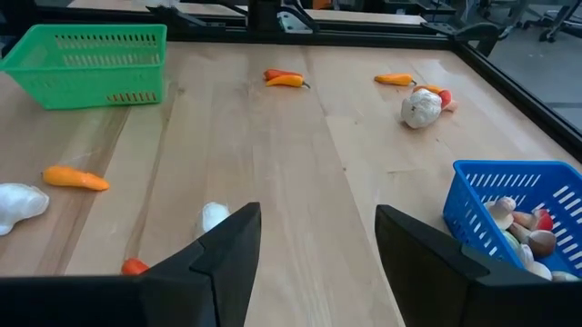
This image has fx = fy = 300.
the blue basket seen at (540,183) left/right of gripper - right
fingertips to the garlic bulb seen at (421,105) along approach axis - 25.7 cm
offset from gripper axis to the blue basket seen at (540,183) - right: 21.6 cm; down: 5.4 cm
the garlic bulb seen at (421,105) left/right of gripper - right
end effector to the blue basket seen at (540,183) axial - 14.9 cm
